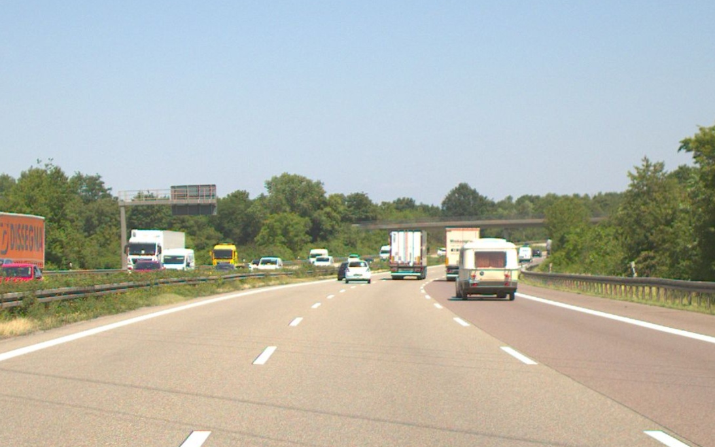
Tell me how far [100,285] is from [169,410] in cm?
4146

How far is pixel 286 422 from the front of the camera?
19431mm

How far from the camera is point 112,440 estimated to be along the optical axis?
17534mm

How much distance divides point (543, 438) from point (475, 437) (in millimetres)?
615

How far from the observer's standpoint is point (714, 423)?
1939 cm

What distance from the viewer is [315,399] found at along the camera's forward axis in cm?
2259

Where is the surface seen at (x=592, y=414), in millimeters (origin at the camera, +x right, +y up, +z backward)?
(2160, -1747, -20642)

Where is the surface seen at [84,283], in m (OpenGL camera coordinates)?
(-7.21, -1.58, -59.02)

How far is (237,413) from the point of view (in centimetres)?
2030

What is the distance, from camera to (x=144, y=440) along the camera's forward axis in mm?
17622

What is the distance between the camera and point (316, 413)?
20426 millimetres

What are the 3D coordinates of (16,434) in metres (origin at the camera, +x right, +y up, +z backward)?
(-2.80, -1.72, -18.31)

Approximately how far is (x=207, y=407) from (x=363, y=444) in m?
3.97

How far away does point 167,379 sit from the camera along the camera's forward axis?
2605cm

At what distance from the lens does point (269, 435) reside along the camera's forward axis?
1839cm
